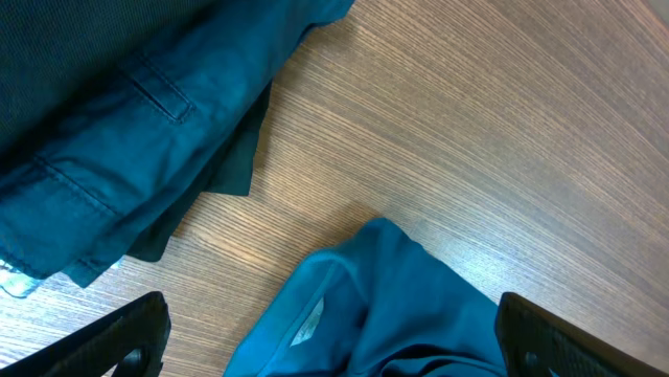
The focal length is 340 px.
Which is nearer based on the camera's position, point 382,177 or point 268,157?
point 268,157

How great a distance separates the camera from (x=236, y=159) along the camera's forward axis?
221 mm

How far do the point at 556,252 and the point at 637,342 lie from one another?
0.611ft

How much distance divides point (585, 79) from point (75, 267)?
1.392ft

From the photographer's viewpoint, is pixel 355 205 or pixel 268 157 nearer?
pixel 268 157

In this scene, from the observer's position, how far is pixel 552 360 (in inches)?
2.85

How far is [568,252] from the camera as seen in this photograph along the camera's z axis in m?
0.350

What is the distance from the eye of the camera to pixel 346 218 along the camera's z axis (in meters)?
0.281

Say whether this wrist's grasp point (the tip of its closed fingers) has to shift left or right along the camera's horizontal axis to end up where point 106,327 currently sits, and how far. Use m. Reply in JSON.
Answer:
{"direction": "left", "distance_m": 0.048}

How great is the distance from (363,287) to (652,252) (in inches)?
14.22

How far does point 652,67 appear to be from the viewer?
33.6 centimetres

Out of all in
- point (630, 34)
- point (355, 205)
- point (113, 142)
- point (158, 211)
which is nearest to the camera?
point (113, 142)

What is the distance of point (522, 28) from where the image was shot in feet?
0.957

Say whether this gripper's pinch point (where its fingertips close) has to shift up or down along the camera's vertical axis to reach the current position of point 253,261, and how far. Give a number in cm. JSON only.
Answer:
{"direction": "down", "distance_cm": 2.3}

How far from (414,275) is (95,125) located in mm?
220

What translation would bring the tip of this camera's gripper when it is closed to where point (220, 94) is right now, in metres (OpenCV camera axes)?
(-0.059, -0.083, 0.080)

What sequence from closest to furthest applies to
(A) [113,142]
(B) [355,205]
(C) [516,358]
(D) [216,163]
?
(C) [516,358]
(A) [113,142]
(D) [216,163]
(B) [355,205]

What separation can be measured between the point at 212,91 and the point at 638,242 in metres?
0.460

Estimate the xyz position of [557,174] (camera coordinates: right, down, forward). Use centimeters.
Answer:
(21.7, -1.4, 32.9)

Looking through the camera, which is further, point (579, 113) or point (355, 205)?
point (579, 113)

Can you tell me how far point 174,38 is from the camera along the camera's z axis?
6.58 inches

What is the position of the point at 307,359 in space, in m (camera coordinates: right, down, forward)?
(-0.023, 0.144, 0.285)

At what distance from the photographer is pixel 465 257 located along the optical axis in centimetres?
31.8

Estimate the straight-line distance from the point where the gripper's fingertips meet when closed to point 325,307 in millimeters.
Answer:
200

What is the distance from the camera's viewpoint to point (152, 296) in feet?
0.289

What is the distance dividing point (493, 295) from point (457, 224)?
90mm

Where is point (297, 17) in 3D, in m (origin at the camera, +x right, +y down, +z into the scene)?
(-0.021, -0.095, 0.186)
